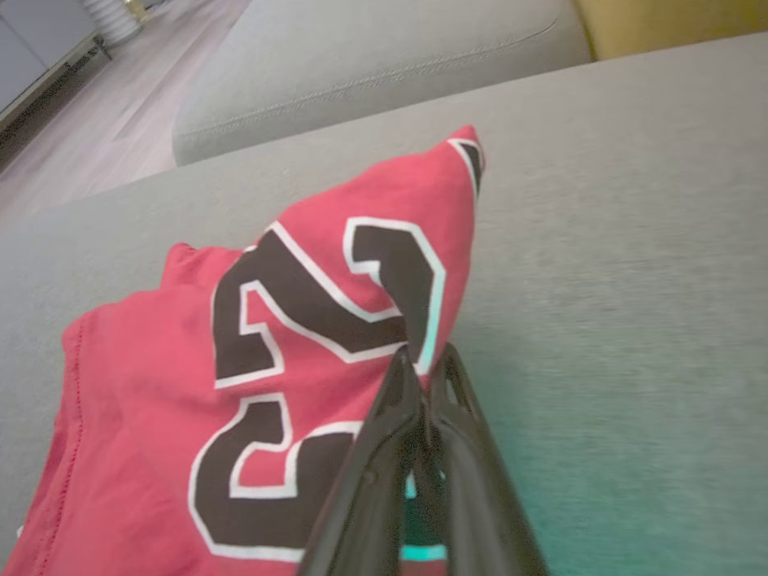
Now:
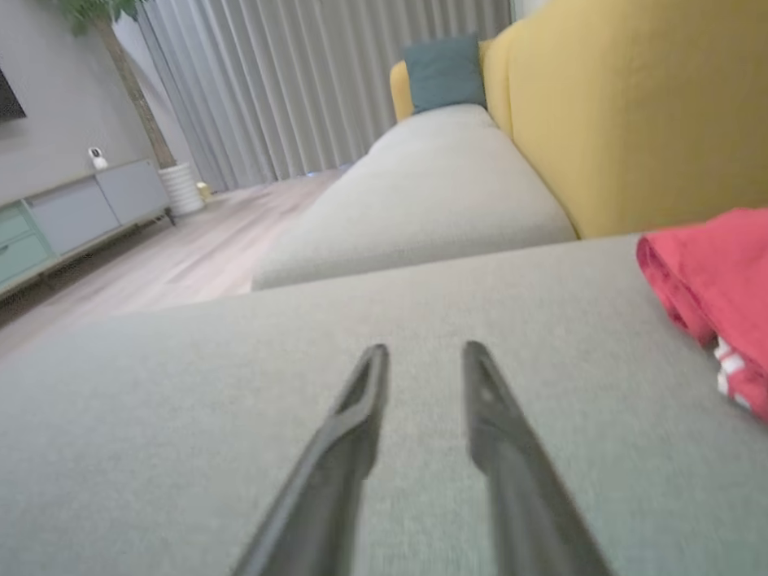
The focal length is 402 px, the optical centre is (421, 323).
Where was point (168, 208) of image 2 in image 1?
[98, 37]
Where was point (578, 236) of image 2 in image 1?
[591, 49]
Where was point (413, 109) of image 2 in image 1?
out of view
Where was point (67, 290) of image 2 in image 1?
[15, 159]
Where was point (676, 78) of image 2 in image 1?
out of view
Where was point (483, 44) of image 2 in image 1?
out of view
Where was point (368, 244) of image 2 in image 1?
[303, 82]
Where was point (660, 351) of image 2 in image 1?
[683, 304]
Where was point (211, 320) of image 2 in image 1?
[96, 231]
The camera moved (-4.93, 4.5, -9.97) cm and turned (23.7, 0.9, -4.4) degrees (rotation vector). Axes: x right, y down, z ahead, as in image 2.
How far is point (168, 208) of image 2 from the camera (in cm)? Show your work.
In image 1: (98, 37)
Lens distortion: too large to triangulate
Depth ≈ 295.7 cm
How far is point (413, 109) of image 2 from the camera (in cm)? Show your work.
In image 1: out of view, so can't triangulate
Depth ≈ 254.9 cm
